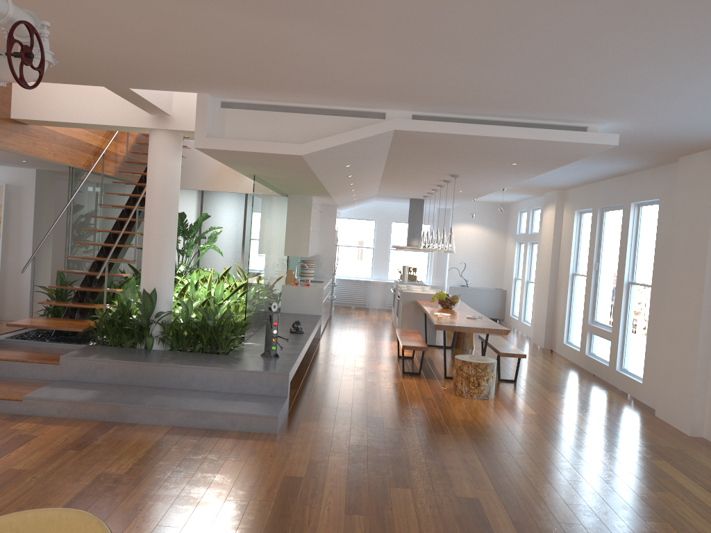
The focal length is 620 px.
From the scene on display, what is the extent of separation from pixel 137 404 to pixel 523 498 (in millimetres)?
3053

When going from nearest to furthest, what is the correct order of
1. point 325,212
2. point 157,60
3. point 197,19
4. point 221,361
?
point 197,19, point 157,60, point 221,361, point 325,212

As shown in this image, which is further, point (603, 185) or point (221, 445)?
point (603, 185)

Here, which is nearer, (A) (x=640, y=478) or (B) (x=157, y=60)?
(B) (x=157, y=60)

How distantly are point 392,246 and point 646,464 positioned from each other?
751 cm

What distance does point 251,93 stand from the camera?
4844 mm

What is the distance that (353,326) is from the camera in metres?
11.5

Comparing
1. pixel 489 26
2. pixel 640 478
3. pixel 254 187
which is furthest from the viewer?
pixel 254 187

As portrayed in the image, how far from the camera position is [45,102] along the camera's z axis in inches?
241

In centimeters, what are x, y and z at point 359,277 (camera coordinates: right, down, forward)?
(9, 28, 1505)

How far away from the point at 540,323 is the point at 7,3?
976 cm

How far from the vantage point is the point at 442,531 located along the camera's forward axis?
349 cm

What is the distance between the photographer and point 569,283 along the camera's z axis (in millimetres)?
9848

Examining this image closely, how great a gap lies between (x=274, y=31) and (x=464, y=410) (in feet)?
13.7

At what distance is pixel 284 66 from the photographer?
4.00m

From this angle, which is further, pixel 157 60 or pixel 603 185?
pixel 603 185

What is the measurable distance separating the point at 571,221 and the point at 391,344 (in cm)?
351

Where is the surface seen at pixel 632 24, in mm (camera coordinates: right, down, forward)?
(1292, -1127, 2869)

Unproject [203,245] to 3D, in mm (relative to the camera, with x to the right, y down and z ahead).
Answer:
(-2407, -334, 9724)

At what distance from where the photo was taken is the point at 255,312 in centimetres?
757

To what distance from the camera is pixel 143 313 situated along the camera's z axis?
6.19 m

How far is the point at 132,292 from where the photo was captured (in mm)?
6354

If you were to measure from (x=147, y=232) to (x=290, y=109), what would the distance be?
2.11 metres
